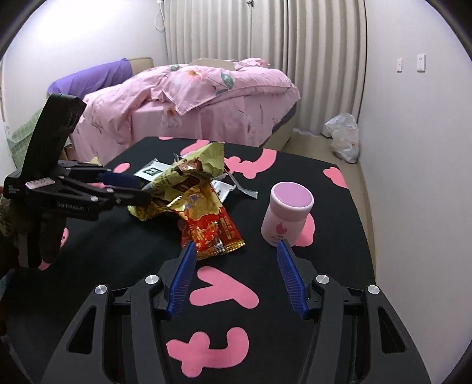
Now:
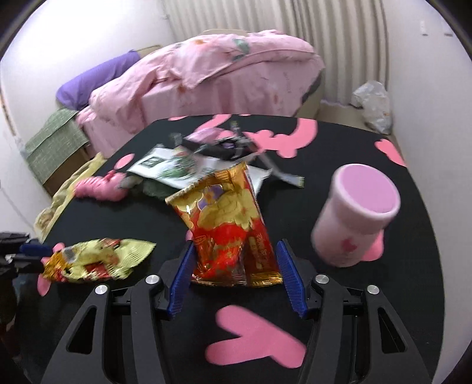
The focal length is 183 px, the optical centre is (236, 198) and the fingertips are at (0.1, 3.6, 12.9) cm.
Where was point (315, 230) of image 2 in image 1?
[263, 224]
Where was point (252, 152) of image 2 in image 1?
[225, 173]
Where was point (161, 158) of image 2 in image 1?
[158, 169]
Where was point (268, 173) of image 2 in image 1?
[233, 187]
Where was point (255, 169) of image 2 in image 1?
[224, 184]
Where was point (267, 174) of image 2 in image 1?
[232, 188]
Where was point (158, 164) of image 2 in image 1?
[157, 174]
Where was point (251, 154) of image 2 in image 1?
[223, 174]
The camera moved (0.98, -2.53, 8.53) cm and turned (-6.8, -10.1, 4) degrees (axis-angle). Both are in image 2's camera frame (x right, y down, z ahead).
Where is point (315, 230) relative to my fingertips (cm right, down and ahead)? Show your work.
Same point in image 1: (263, 224)
Lens distortion: too large to triangulate
Depth ≈ 14.3 cm
Right of the camera ≈ 6.7 cm
Down from the camera ≈ 2.7 cm
From the fingertips = (right, down, depth) - fingertips = (6.7, 2.7, 14.3) - (0.1, 3.6, 12.9) = (6.6, -0.9, 1.4) cm
Would closing now pinch that exact spot? no
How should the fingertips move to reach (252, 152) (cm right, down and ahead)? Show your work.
Same point in image 1: (225, 173)
Lens distortion: small
Without the rotation = (225, 173) rotated by (6.8, 10.1, -4) degrees = (255, 150)
Parallax in x = 255 - 252 = 3 px, too small to triangulate
Depth ≈ 17.7 cm
Right of the camera ≈ 1.7 cm
Down from the camera ≈ -4.6 cm
From the fingertips = (right, down, depth) - fingertips = (1.7, -4.6, 17.7) - (0.1, 3.6, 12.9) = (1.6, -8.2, 4.8) cm
Would closing now pinch that exact spot? no
